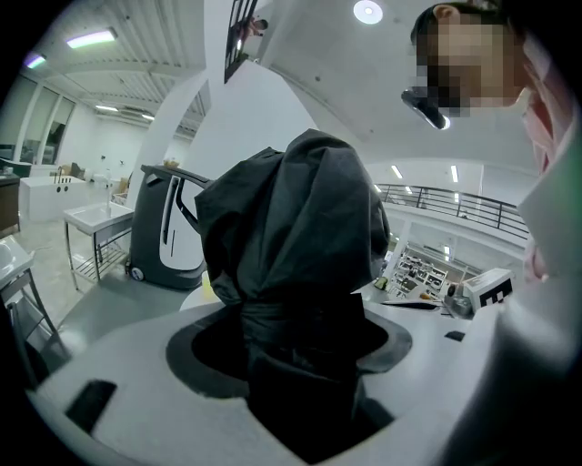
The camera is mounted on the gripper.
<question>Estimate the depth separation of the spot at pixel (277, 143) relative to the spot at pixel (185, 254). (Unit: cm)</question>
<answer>approximately 131.2 centimeters</answer>
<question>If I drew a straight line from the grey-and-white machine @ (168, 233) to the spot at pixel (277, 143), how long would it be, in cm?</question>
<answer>approximately 234.2 centimeters</answer>
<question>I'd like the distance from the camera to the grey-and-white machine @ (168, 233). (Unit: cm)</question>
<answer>approximately 90.7 centimeters</answer>
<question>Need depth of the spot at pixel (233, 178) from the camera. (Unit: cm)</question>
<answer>approximately 8.7 centimeters</answer>
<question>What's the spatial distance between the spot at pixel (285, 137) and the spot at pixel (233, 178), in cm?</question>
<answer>approximately 289.8 centimeters</answer>
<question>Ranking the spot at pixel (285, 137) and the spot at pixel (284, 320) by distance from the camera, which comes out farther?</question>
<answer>the spot at pixel (285, 137)</answer>
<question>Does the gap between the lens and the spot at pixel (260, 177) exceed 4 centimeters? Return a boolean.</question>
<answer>true</answer>
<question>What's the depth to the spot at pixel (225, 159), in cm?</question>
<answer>approximately 208.0 centimeters</answer>
